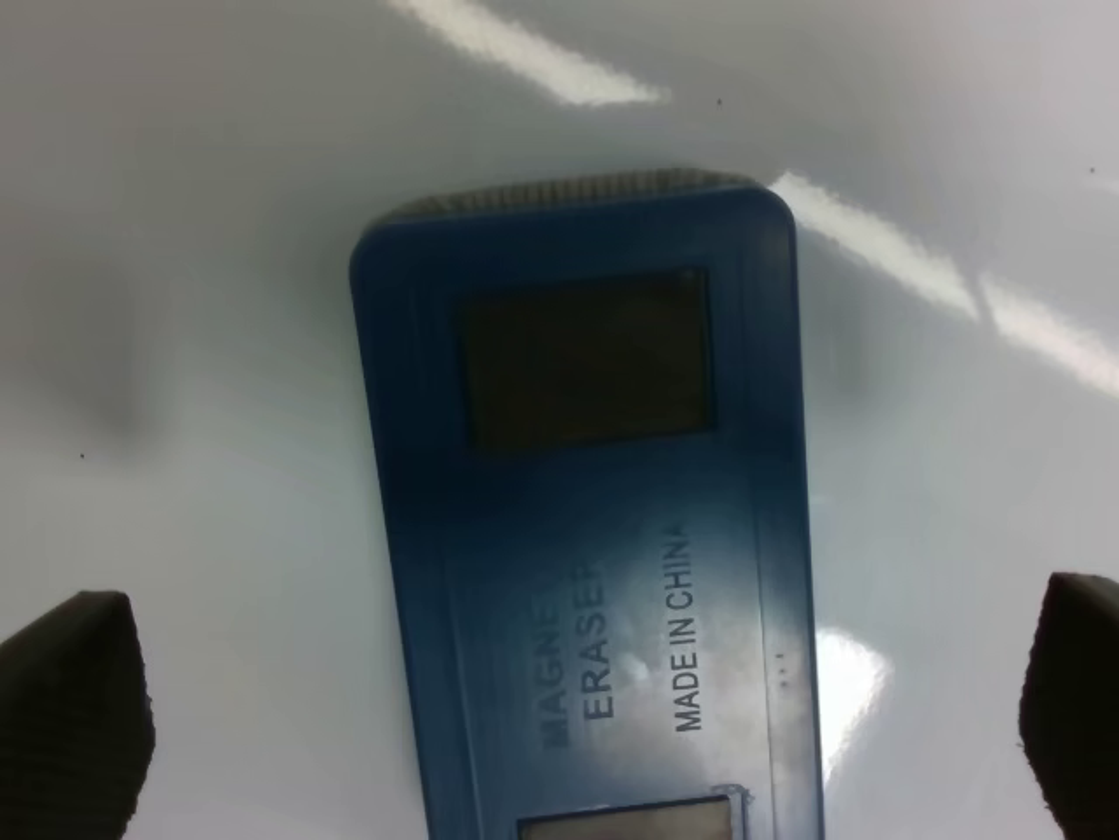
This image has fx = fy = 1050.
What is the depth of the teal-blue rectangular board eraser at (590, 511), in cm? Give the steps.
True size ≈ 5.2 cm
Endpoints: (385, 522), (807, 501)
Size in the image = √((807 − 385)² + (522 − 501)²) = 423 px
Depth = focal length × true size ÷ size in the image = 1050 × 5.2 ÷ 423 = 12.9 cm
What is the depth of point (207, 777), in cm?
16.0
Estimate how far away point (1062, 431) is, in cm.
15.5
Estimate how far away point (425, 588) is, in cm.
13.0
